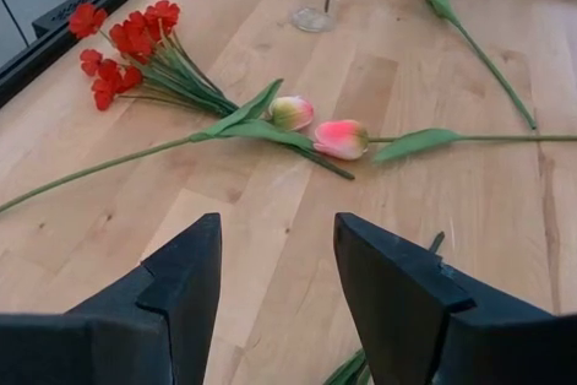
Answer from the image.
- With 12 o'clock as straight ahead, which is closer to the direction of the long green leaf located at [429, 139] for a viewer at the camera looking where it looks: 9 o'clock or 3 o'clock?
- 3 o'clock.
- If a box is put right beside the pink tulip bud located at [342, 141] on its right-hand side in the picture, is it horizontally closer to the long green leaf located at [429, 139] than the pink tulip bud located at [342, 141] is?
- Yes.
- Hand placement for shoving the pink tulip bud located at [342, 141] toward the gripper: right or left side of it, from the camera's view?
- Right.
